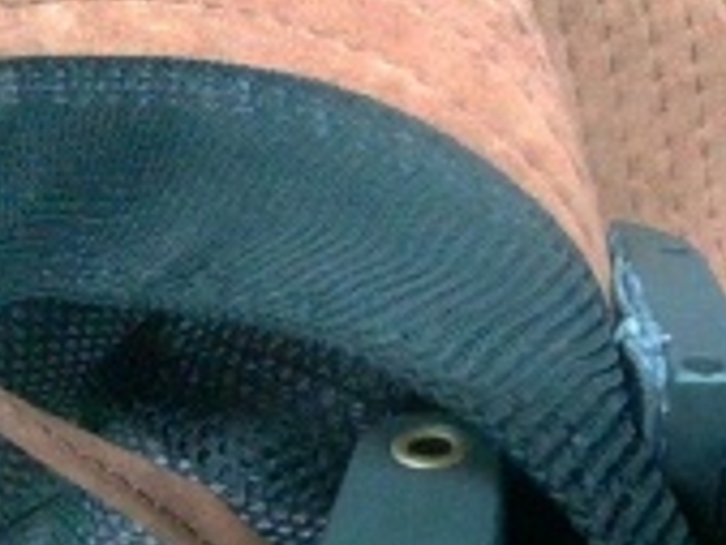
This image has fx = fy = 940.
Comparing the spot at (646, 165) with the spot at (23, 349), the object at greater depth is the spot at (646, 165).
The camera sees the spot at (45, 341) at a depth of 9.1 centimeters.
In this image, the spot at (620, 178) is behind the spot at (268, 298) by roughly 5.6 centimeters.
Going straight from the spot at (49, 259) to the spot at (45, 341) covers 0.9 centimeters.
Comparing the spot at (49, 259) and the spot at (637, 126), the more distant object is the spot at (637, 126).
